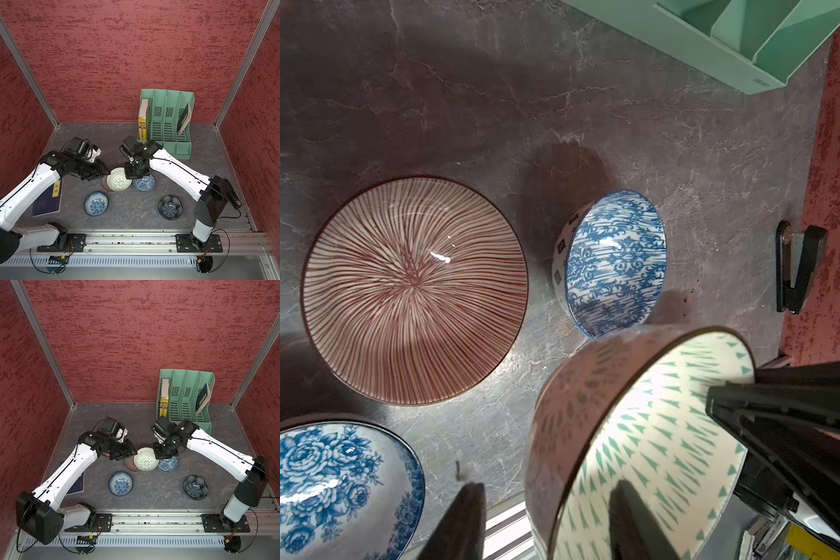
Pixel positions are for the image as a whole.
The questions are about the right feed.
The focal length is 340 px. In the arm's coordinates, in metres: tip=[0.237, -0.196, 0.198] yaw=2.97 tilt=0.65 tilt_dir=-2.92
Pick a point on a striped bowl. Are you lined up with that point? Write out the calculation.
Striped bowl: pixel (414, 288)
Where the gripper would land if lowered vertically: (546, 498)
Error right in the picture ≈ 0.009 m (as if seen from straight overhead; perspective puts the point's pixel left of the landing spot)
Error up in the picture ≈ 0.029 m
Picture right, in the arm's axes = (cos(yaw), sin(yaw)) = (cos(2.97), sin(2.97)) = (-0.985, 0.171)
Picture up, in the arm's axes = (-sin(yaw), cos(yaw)) = (-0.171, -0.985)
Move = error right × picture right + error up × picture up = 0.009 × (-0.985, 0.171) + 0.029 × (-0.171, -0.985) = (-0.014, -0.027) m
Goal = tip + move = (0.237, -0.196) + (-0.014, -0.027) = (0.223, -0.223) m
Length of the move = √((-0.014)² + (-0.027)²) = 0.030 m
Lined up (within 0.02 m)? 0.030 ≥ 0.02, so no
